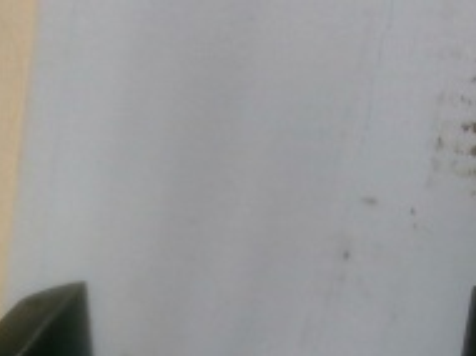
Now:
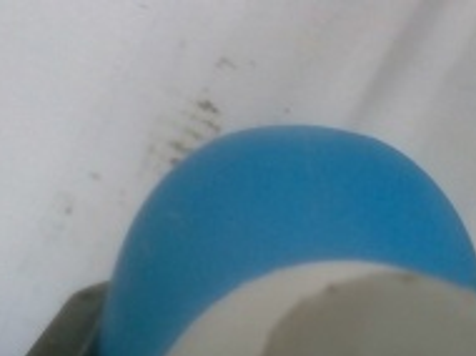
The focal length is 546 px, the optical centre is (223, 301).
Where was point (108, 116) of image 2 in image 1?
[369, 117]
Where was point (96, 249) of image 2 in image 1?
[395, 294]
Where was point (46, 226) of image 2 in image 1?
[321, 282]
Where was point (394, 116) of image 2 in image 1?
out of view
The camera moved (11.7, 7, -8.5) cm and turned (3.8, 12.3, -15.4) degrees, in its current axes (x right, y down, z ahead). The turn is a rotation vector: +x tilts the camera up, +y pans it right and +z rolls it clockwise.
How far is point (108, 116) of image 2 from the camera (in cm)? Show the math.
Same point in image 1: (369, 117)
Lens distortion: small
Corrected for the turn = (369, 117) rotated by (-3.8, -12.3, 15.4) degrees = (284, 190)
Shift in x = 284 − 108 = 176 px
Pixels from centre = 284 − 223 = 61 px
Depth = (focal length × move right − pixels from centre × move ahead) ÷ shift = (546 × 11.7 − 61 × (-8.5)) ÷ 176 = (6388.2 − (-518.5)) ÷ 176 = 6906.7 ÷ 176 = 39.2 cm
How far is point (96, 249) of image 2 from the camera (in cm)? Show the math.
Same point in image 1: (395, 294)
Lens distortion: small
Corrected for the turn = (395, 294) rotated by (-3.8, -12.3, 15.4) degrees = (265, 358)
Shift in x = 265 − 96 = 169 px
Pixels from centre = 265 − 223 = 42 px
Depth = (focal length × move right − pixels from centre × move ahead) ÷ shift = (546 × 11.7 − 42 × (-8.5)) ÷ 169 = (6388.2 − (-357)) ÷ 169 = 6745.2 ÷ 169 = 39.9 cm
